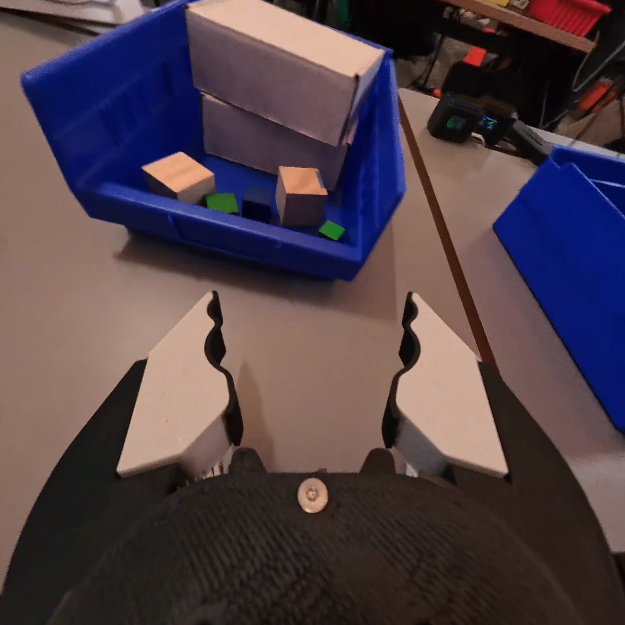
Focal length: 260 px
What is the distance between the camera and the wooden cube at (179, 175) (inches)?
That's 8 inches.
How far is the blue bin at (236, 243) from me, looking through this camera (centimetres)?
Maybe 19 centimetres.
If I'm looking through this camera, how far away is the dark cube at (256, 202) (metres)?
Approximately 0.24 metres.
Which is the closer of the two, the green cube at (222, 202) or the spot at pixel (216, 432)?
The spot at pixel (216, 432) is the nearer one.
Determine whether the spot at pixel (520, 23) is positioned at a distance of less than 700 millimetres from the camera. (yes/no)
No.
